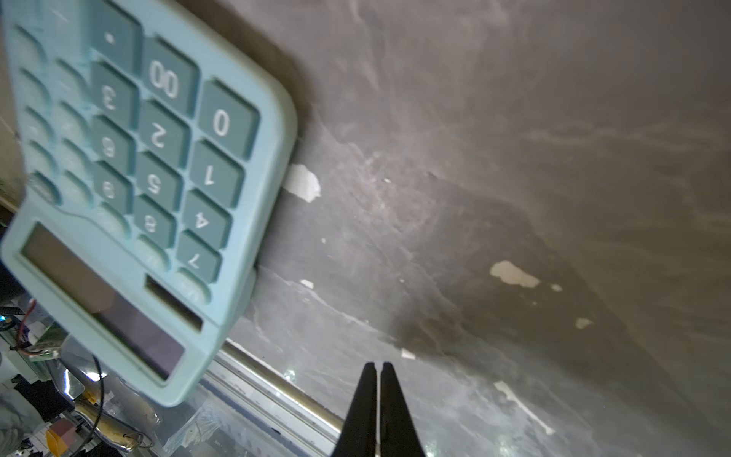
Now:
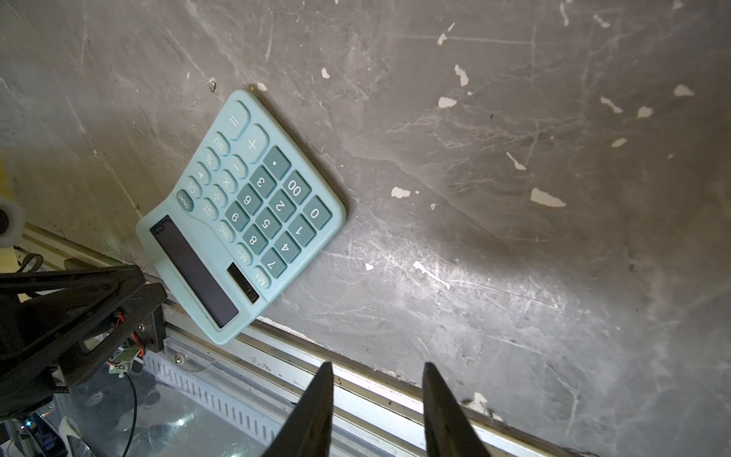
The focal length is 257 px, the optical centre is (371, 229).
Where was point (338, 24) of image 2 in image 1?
out of view
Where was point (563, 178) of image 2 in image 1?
out of view
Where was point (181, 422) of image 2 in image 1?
hidden
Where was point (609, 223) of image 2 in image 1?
out of view
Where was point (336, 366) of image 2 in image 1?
[333, 426]
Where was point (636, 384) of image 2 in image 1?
out of view
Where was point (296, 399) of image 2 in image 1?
[278, 428]
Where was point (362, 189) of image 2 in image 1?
[422, 238]
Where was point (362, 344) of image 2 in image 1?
hidden
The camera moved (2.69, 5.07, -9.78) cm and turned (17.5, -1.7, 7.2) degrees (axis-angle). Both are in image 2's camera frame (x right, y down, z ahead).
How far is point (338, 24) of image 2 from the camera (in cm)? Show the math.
Match in image 1: out of view, so can't triangulate
Depth by eye: about 16.0 cm
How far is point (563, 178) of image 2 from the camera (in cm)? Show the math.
Match in image 1: out of view, so can't triangulate
Depth by eye: about 13.3 cm
